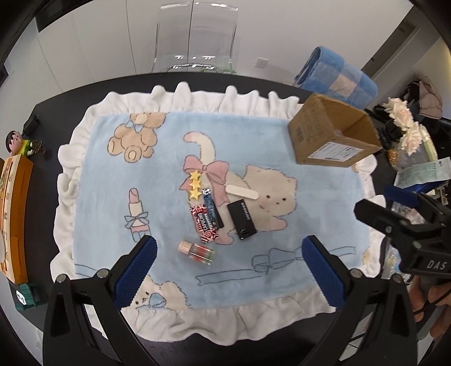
In order to be centred horizontally, the cardboard box near (329, 132) would have to be shifted to the left.
Left/right direction to push the cardboard box near (329, 132) to the black box near (241, 219): left.
To place the cardboard box near (329, 132) at the yellow star hair clip near (195, 183), the robot would have to move it horizontally to the left in the image.
